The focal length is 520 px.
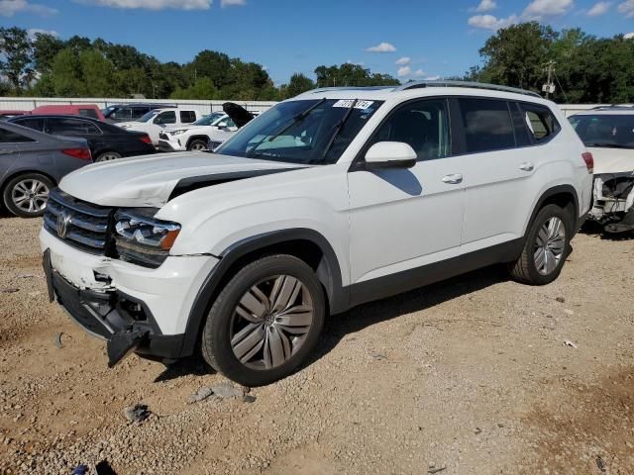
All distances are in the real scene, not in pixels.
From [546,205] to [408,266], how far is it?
196 cm

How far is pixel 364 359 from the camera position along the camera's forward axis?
367 centimetres

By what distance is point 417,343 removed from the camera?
3920 mm

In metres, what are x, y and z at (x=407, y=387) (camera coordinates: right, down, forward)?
(0.58, 0.96, 3.33)

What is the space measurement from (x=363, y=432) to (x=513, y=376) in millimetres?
1235

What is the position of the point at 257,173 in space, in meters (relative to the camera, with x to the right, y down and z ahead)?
(-0.37, -0.40, 3.23)

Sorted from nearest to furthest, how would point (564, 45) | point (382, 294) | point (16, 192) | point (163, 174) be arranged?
1. point (163, 174)
2. point (382, 294)
3. point (16, 192)
4. point (564, 45)

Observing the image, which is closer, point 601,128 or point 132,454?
point 132,454

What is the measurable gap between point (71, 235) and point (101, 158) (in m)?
8.93

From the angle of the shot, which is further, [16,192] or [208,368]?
[16,192]

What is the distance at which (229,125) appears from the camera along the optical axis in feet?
59.9

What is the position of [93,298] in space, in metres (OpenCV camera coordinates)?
(-1.27, 0.35, 2.95)

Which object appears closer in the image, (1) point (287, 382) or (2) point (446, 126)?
(1) point (287, 382)

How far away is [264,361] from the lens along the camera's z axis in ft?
10.6

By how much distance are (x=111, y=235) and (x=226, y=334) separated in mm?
869

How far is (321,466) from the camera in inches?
103

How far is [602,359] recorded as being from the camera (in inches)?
148

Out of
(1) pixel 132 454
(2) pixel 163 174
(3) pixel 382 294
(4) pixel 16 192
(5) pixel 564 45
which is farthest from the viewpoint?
(5) pixel 564 45

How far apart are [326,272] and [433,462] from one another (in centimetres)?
131

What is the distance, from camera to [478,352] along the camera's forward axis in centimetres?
381

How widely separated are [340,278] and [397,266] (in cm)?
53

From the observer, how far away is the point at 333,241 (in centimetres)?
333

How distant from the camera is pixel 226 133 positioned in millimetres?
17828
